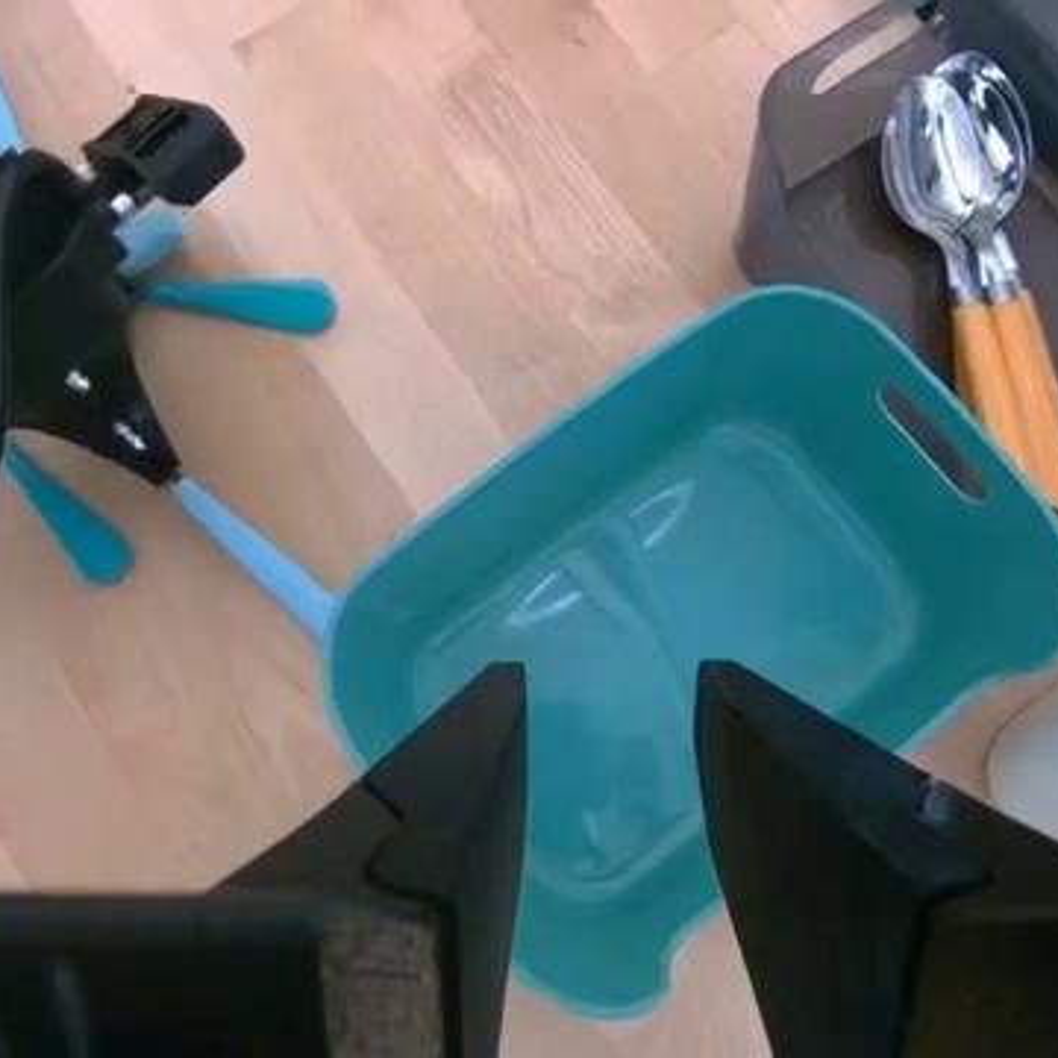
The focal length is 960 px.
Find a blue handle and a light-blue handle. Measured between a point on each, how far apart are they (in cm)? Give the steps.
Blue handle: at (95, 545), depth ≈ 35.8 cm
Light-blue handle: at (265, 304), depth ≈ 37.8 cm
Difference across the image ≈ 11.2 cm
Depth difference = 37.8 - 35.8 = 2.0 cm
Total distance = sqrt(difference across the image^2 + depth difference^2) = sqrt(11.2^2 + 2.0^2) = 11.4 cm
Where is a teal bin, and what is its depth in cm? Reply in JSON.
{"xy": [730, 518], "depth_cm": 35.8}
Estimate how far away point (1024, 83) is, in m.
0.37
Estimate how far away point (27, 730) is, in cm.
34.5
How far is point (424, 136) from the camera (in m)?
0.40
